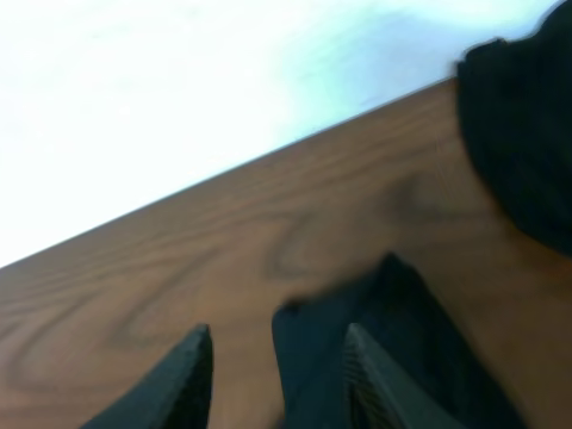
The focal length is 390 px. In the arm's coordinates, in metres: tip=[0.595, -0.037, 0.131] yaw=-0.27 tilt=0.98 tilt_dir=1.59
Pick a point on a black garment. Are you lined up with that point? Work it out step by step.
Black garment: pixel (561, 89)
Where the gripper would land, going straight down: (382, 390)
Error right in the image ≈ 0.123 m
Error up in the image ≈ 0.148 m
Image right, in the arm's axes = (cos(yaw), sin(yaw)) = (cos(-0.27), sin(-0.27)) = (0.964, -0.267)
Image up, in the arm's axes = (-sin(yaw), cos(yaw)) = (0.267, 0.964)
Move = error right * image right + error up * image up = 0.123 * (0.964, -0.267) + 0.148 * (0.267, 0.964) = (0.158, 0.110) m
Goal = tip + move = (0.595, -0.037) + (0.158, 0.110) = (0.753, 0.073) m
Distance to move = sqrt(0.158^2 + 0.110^2) = 0.193 m
Lined up (within 0.02 m)? 0.193 >= 0.02, so no
